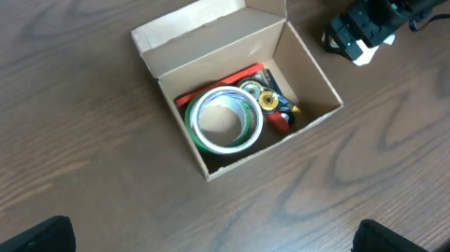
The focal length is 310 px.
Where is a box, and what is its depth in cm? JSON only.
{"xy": [229, 33], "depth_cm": 42.8}
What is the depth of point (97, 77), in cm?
49.4
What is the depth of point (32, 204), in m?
0.443
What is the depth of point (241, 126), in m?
0.438
